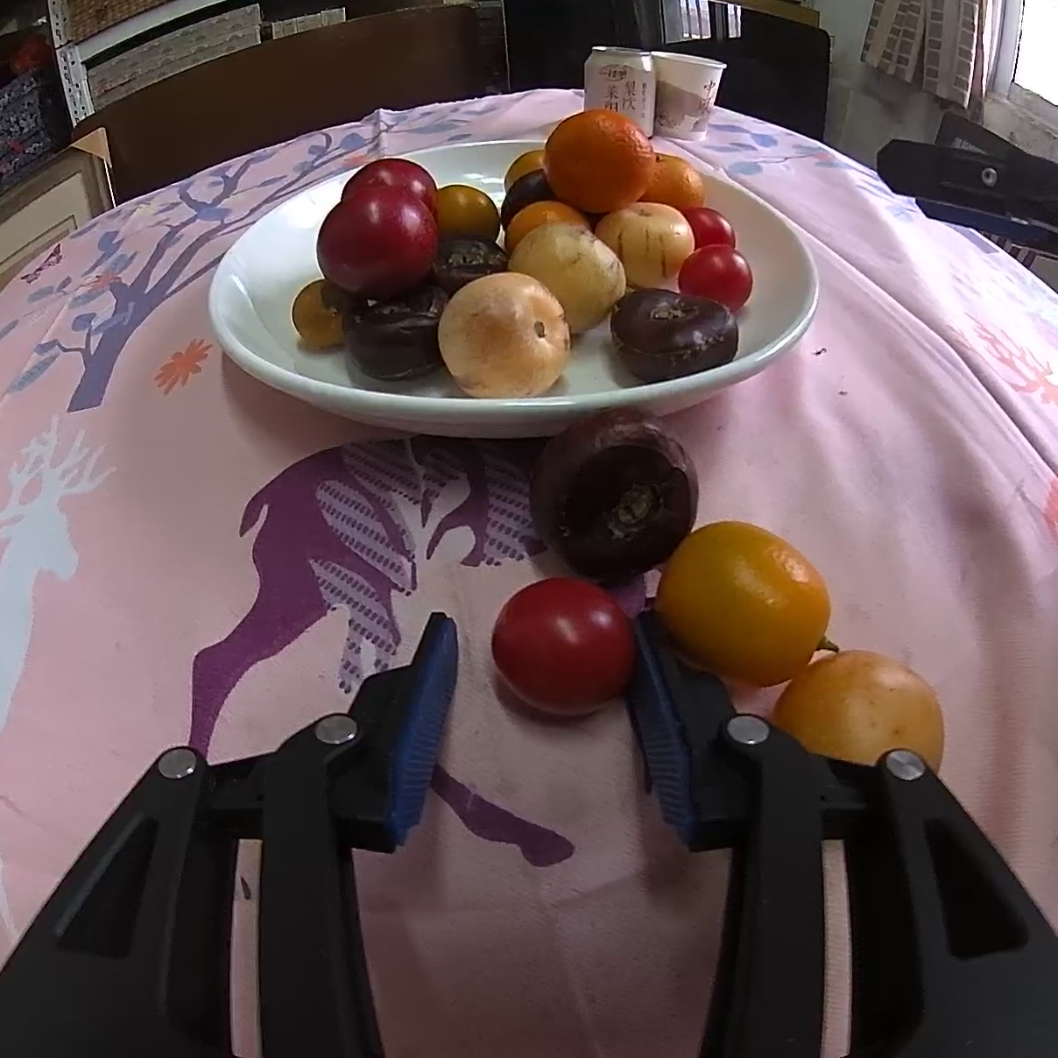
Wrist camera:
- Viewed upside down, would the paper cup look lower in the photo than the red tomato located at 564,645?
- yes
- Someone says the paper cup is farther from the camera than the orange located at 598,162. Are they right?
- yes
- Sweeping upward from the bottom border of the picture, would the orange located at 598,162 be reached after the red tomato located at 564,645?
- yes
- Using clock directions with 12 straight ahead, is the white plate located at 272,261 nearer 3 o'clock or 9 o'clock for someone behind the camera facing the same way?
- 9 o'clock
